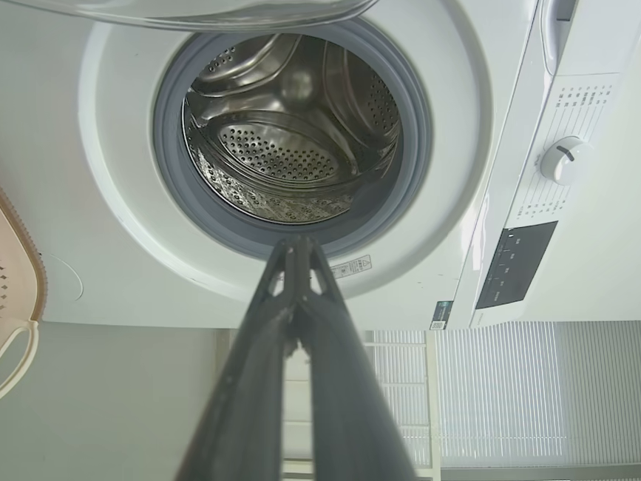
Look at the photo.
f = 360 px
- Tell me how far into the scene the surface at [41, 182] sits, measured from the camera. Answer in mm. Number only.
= 460
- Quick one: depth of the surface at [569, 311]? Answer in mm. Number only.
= 662
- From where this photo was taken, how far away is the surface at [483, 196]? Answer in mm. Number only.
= 476
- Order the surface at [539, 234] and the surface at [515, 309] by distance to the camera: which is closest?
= surface at [539, 234]
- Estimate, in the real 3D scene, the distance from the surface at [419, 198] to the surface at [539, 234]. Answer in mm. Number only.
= 188
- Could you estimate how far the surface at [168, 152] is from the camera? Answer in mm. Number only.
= 454
